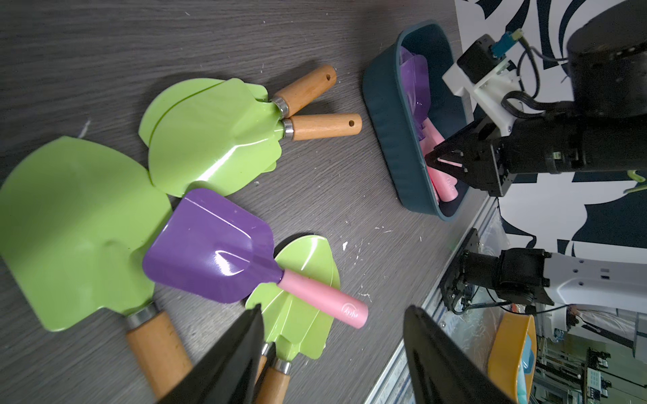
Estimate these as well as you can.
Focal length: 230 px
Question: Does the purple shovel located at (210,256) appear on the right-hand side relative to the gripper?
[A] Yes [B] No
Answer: [B] No

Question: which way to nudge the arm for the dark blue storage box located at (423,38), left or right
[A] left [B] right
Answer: [B] right

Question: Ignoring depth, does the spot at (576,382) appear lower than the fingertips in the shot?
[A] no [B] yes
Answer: [B] yes

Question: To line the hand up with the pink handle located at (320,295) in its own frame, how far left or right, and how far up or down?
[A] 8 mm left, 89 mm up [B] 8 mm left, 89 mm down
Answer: [B] 8 mm left, 89 mm down

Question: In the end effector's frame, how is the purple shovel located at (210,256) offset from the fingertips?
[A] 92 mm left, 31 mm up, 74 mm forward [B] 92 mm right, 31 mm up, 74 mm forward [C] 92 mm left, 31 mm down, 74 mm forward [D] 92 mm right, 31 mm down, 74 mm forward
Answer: [C] 92 mm left, 31 mm down, 74 mm forward

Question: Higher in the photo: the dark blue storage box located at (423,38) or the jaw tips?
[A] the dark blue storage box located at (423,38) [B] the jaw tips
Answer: [A] the dark blue storage box located at (423,38)

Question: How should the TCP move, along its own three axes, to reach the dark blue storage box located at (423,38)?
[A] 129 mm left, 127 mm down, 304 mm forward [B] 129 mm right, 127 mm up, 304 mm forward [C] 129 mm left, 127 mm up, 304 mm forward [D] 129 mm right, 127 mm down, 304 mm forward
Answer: [B] 129 mm right, 127 mm up, 304 mm forward

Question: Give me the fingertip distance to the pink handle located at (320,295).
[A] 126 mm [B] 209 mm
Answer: [A] 126 mm

